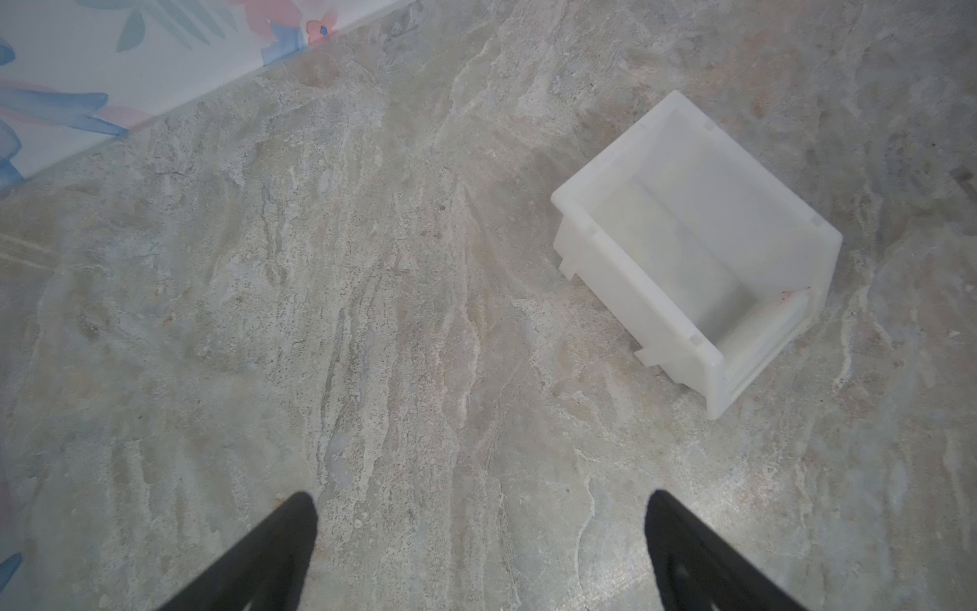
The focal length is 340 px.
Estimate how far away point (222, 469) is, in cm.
26.9
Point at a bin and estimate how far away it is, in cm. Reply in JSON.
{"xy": [686, 249], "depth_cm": 29.0}
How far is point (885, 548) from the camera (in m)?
0.24
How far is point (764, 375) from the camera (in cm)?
26.5
